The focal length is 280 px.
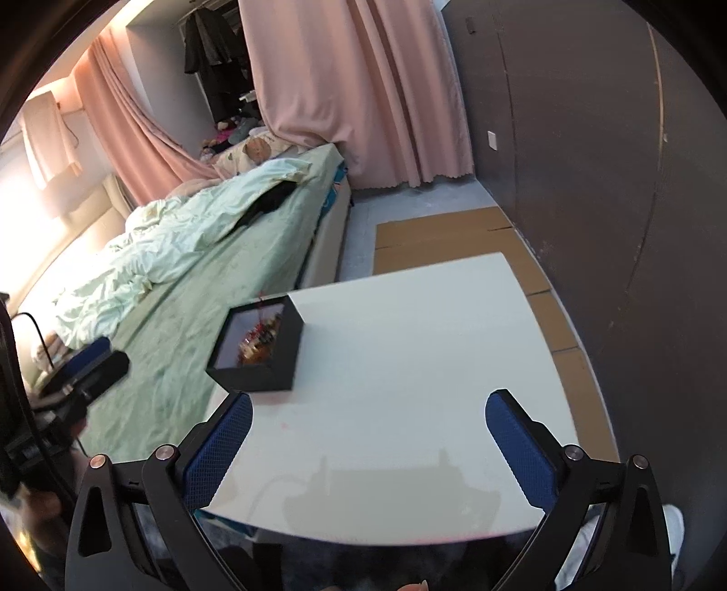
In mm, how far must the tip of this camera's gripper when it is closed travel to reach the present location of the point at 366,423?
163

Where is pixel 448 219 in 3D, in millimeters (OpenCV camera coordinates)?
(413, -476, 1329)

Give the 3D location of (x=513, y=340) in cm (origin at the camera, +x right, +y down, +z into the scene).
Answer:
(16.5, 3.1, 28.6)

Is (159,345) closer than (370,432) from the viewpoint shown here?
No

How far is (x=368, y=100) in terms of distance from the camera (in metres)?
1.222

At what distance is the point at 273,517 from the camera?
214mm

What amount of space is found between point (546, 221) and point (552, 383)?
81.5 centimetres

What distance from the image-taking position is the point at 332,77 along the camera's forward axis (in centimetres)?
114.2

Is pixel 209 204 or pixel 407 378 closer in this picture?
pixel 407 378

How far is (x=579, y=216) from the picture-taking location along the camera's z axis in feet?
1.885

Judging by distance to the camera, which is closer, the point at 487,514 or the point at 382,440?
the point at 487,514

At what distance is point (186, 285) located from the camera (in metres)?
0.644

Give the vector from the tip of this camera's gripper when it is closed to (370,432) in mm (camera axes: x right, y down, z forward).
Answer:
(2, 84, 136)

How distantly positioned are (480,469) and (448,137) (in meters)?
1.665

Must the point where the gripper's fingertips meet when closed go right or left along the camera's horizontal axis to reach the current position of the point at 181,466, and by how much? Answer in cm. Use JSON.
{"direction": "left", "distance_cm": 5.4}

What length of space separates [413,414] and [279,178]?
33.76 inches

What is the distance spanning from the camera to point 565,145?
1.723 feet

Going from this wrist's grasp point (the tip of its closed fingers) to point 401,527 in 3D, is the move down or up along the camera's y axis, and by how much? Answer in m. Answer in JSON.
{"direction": "down", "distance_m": 0.148}

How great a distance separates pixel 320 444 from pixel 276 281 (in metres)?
0.432

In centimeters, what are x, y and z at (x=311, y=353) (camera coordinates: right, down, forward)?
(-7.4, 5.4, 36.2)

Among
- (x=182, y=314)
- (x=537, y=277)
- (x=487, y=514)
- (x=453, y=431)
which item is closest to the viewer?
(x=487, y=514)

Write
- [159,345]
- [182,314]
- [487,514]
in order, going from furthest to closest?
[182,314], [159,345], [487,514]

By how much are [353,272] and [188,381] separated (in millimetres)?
917

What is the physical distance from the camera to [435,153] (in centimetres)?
145.4

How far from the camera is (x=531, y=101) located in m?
0.590

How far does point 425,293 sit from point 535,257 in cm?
86.1

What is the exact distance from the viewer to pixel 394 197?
65.49 inches
